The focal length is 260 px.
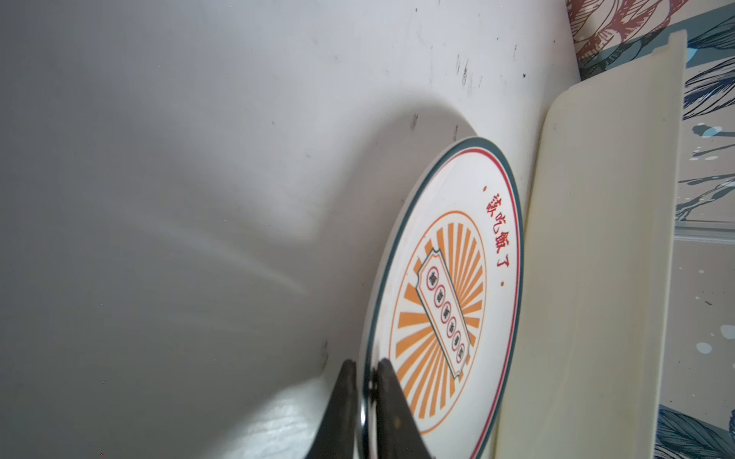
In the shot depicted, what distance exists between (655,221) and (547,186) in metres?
0.076

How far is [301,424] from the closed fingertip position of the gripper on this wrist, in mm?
29

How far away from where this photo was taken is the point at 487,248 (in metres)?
0.173

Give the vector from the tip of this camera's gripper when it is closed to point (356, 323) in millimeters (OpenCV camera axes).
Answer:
(-3, -11, 16)

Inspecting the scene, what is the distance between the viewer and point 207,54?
0.218ft

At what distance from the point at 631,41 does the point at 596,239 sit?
319 millimetres

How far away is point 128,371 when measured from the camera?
6.1 centimetres

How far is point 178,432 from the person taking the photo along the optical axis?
0.226 ft

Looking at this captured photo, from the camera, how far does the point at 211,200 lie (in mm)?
70

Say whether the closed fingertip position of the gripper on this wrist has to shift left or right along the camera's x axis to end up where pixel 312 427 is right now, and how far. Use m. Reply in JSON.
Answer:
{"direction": "left", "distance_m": 0.019}

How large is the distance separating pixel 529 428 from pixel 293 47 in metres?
0.285

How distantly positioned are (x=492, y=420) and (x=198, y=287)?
0.710 feet

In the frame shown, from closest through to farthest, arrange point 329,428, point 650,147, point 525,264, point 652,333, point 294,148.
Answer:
1. point 329,428
2. point 294,148
3. point 652,333
4. point 650,147
5. point 525,264

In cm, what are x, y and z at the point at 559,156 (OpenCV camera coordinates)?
(17.3, -5.6, 23.1)

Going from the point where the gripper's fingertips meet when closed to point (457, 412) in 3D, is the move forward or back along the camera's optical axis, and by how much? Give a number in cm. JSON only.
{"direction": "forward", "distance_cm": 6.8}

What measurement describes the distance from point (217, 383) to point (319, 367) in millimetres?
36

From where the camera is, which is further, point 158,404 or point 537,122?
point 537,122

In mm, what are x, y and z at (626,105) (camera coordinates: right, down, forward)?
(204, -86, 202)

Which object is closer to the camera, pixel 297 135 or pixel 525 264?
pixel 297 135

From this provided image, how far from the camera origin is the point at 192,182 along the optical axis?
0.066 meters

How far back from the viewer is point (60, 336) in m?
0.053

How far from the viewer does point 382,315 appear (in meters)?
0.107

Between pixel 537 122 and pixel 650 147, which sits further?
pixel 537 122

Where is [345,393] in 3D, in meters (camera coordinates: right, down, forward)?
(-0.006, 0.046, 0.075)

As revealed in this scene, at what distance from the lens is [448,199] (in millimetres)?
138

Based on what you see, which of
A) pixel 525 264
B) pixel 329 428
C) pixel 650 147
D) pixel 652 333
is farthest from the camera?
pixel 525 264
